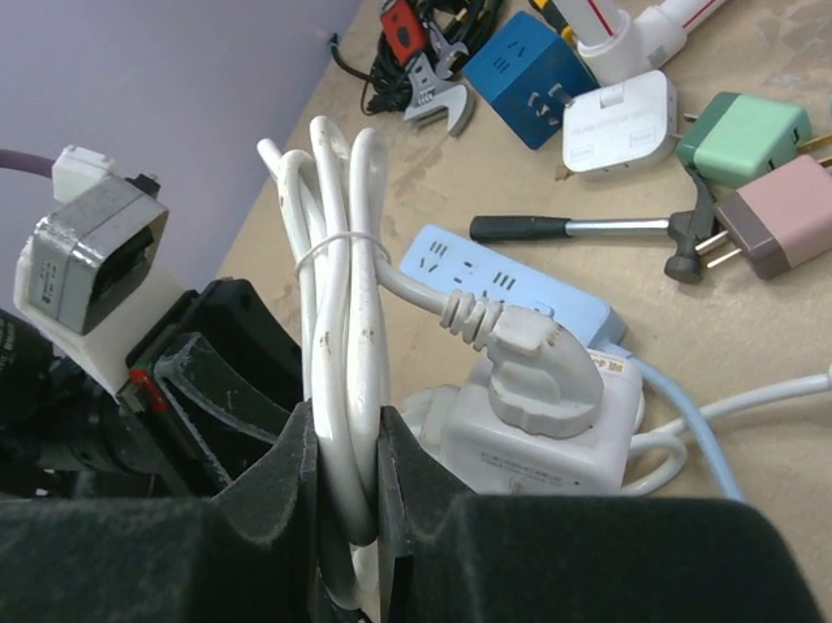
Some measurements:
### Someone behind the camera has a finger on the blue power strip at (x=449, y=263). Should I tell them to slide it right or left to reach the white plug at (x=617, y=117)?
right

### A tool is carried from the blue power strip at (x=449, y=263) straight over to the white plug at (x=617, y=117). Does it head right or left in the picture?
right

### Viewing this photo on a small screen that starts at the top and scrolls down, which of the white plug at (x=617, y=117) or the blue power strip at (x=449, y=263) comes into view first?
the white plug

